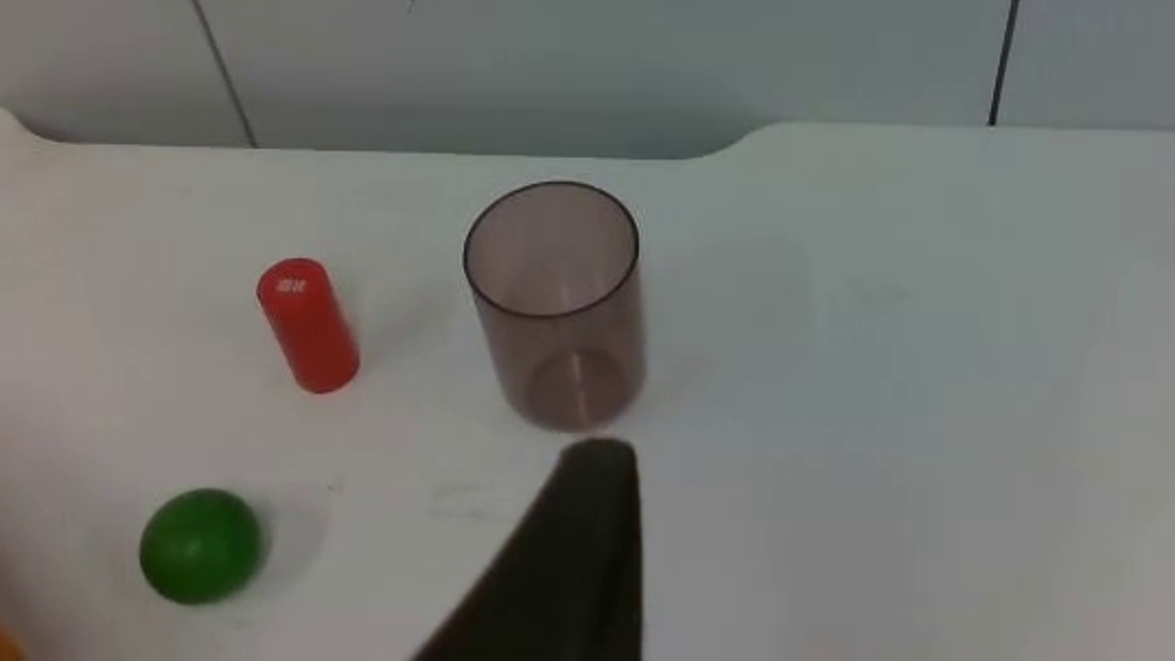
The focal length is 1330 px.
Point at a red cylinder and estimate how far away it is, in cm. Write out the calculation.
Location: (298, 305)
Endpoints: (279, 339), (340, 310)
Apparent span = sqrt((340 - 279)^2 + (339 - 310)^2) = 68 px
Actual span ≈ 2.7 cm
Distance from the camera = focal length * actual span / apparent span = 1330 * 2.7 / 68 = 52.8 cm
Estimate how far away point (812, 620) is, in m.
0.518
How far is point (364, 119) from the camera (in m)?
0.734
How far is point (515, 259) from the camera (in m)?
0.557
